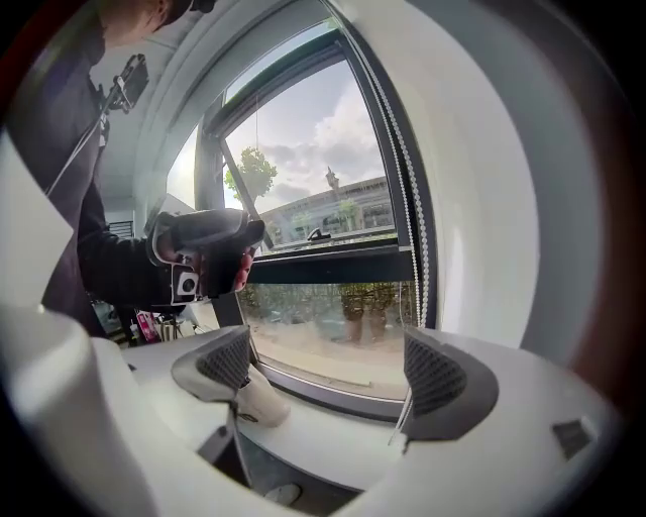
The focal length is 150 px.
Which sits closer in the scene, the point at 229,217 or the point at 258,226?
the point at 229,217

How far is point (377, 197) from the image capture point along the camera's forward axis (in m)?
0.623

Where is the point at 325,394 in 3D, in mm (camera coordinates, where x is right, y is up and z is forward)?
(9, -665, 587)

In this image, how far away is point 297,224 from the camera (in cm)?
82.1

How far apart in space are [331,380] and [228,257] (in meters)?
0.851

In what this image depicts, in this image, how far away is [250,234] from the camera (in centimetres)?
16.8

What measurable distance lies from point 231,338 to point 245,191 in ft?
3.107

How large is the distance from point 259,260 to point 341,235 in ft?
1.354

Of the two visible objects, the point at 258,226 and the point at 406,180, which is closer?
the point at 258,226

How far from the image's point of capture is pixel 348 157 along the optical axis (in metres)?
0.574

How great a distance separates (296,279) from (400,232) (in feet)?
1.074

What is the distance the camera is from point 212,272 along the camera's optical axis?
0.177 metres

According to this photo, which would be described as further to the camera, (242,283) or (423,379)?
(242,283)

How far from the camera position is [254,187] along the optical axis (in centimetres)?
78.1

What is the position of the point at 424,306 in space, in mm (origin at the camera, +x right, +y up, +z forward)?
(214, -107, 282)

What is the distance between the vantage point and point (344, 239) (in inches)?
30.20

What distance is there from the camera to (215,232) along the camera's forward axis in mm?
128

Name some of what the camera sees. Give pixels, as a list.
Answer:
- sill (332, 428)
